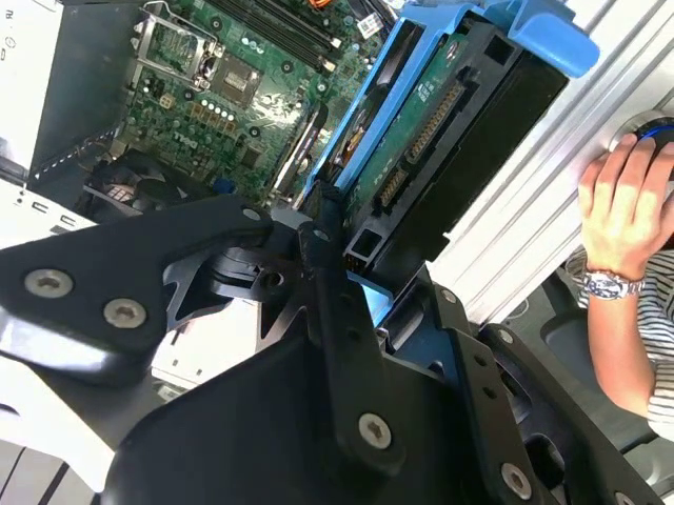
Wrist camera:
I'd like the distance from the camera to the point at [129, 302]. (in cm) I'd estimate 6.9 centimeters.
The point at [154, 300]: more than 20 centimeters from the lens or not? No
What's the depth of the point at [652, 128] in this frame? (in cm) The depth is 42.1 centimeters.
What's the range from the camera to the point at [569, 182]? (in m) 0.483 meters, roughly.
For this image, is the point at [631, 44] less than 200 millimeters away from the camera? No
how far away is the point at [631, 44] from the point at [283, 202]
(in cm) About 38.8 centimeters apart.
